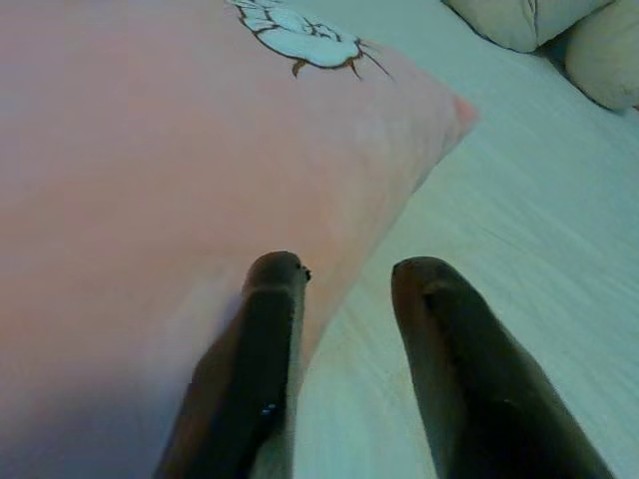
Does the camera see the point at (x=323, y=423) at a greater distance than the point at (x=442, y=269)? Yes.
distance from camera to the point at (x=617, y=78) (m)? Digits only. 0.799
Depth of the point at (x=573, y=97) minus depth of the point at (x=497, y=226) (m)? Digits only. 0.400
